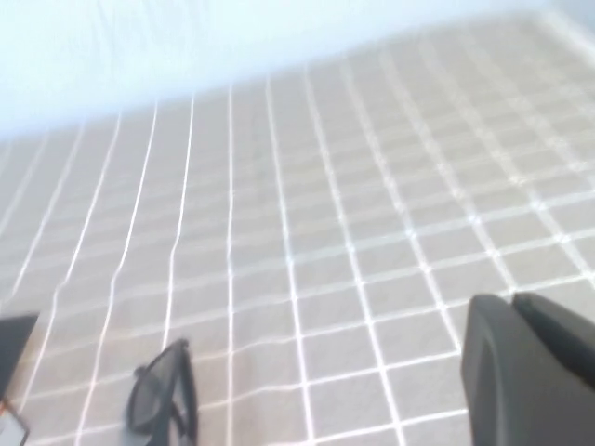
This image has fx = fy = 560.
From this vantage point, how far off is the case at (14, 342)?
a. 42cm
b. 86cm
a. 42cm
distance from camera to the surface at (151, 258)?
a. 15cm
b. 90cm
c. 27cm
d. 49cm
d. 49cm
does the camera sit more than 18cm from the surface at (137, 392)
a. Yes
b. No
a. Yes
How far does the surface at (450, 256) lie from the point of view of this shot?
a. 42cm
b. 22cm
a. 42cm
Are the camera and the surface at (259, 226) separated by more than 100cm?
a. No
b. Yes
a. No
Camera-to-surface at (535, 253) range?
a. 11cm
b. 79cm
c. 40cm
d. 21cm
c. 40cm
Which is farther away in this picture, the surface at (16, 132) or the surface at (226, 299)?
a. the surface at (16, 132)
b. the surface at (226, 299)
a. the surface at (16, 132)
